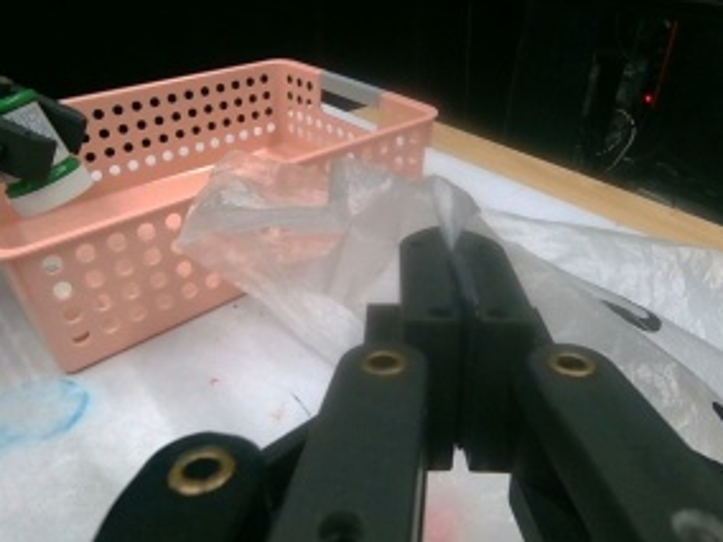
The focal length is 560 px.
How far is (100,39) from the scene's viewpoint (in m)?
0.93

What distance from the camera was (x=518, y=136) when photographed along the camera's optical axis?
1.47 metres

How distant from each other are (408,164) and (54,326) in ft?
0.81

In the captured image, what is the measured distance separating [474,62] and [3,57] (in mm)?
1042

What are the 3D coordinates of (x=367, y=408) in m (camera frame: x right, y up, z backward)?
(0.001, -0.016, -0.064)

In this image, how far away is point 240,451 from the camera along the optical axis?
0.200ft

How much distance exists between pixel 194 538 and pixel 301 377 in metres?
0.25

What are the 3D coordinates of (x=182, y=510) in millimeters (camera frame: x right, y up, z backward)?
(-17, -23, -54)

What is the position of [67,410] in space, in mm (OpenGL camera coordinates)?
(-145, -69, -285)

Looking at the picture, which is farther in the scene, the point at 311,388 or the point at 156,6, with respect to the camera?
the point at 156,6

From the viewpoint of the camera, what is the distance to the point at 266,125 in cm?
54.2

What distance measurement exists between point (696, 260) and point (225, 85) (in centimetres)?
40.1

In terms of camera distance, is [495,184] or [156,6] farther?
[156,6]

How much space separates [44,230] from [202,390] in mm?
229

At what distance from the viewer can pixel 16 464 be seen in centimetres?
26.0

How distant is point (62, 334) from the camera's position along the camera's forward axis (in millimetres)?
289

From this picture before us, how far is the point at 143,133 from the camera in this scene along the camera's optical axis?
1.538 feet

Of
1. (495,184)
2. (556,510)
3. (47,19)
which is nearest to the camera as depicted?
(556,510)

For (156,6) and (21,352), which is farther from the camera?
(156,6)

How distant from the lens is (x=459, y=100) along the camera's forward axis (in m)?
1.52

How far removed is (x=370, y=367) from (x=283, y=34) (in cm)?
125.3

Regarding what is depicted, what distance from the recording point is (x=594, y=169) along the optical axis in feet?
6.09

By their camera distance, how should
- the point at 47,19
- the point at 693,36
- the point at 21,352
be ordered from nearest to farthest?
the point at 21,352
the point at 47,19
the point at 693,36
